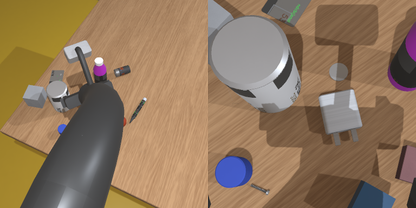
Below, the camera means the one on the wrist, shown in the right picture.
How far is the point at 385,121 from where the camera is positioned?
326 millimetres

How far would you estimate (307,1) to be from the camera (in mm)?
372

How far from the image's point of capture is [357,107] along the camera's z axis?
0.319 meters

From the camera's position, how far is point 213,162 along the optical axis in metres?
0.328

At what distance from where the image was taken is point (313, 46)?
14.04 inches

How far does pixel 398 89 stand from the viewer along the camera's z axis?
33.4cm

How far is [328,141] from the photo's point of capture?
325 mm

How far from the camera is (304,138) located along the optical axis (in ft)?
1.076

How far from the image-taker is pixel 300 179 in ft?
1.038
